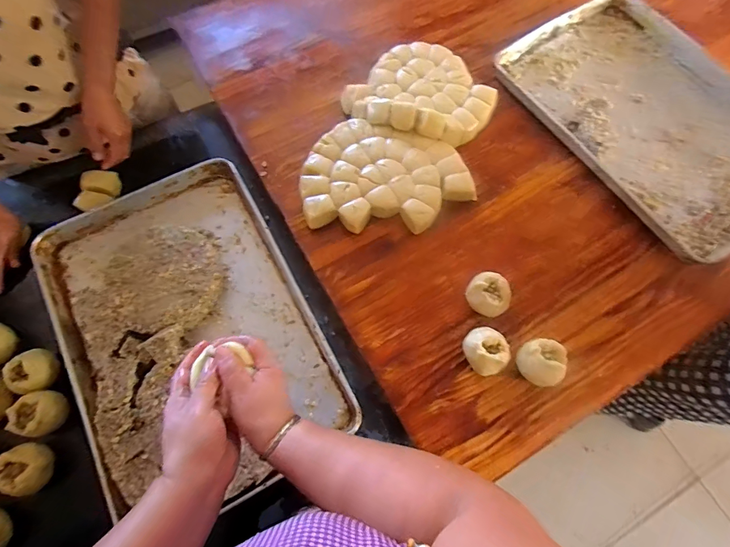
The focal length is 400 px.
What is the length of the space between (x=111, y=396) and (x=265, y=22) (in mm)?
921

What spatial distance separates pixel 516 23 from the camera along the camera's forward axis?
3.273 feet

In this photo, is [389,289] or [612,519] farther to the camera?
[612,519]

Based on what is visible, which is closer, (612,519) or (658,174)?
(658,174)

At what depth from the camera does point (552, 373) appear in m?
0.633

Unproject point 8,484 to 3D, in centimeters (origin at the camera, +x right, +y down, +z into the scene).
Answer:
(-54.4, 32.3, 61.0)

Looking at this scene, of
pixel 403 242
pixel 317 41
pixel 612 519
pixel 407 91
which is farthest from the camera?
pixel 612 519

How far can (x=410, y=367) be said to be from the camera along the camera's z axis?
2.260ft

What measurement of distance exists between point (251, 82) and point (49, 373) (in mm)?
700

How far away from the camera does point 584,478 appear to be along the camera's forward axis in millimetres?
1301

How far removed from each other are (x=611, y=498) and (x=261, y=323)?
50.72 inches

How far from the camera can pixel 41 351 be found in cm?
68.9

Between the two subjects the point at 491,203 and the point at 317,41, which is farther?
the point at 317,41

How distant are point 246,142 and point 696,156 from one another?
37.80 inches

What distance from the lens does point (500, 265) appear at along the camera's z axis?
0.762m

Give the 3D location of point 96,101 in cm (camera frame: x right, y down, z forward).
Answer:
(-46.5, -29.9, 69.3)

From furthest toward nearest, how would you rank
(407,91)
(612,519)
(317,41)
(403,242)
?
(612,519) > (317,41) > (407,91) > (403,242)

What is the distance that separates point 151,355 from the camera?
0.674 metres

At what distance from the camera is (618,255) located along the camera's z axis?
76.7cm

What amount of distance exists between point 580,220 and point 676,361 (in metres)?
0.384

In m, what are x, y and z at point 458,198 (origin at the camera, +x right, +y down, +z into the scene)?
(0.184, -0.148, 0.790)

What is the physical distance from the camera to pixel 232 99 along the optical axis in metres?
0.887

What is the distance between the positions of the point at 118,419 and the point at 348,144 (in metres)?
0.640
